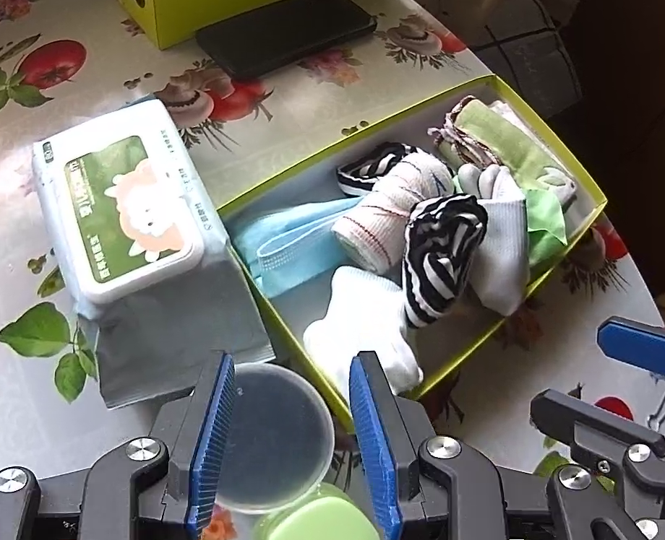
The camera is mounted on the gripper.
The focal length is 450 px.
Distance, the black phone at pixel [286, 33] to the shallow yellow-green box at pixel [355, 138] in cm? Round it. Number only.

15

how far is the blue face mask at pixel [282, 242] from the green cloth at pixel [507, 143] in real life
Report lengths in cm. Round it. Number only.

19

Guess how far the black-and-white striped sock at pixel [435, 264] is from the lens. Report lengths in cm. Round it. Number only.

23

Can you tell me which is farther away, the green cloth at pixel [507, 143] or the blue face mask at pixel [282, 242]?

green cloth

How far off is the white sock at pixel [355, 323] from the surface at [138, 174] in cm? Round it. Number only.

14

